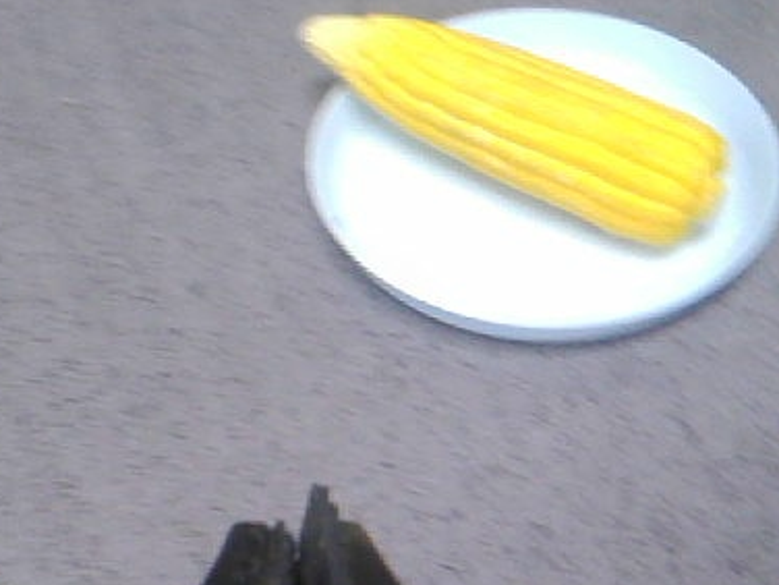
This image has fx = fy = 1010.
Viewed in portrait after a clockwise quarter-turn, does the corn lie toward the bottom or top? bottom
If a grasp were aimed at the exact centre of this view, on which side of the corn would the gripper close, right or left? left
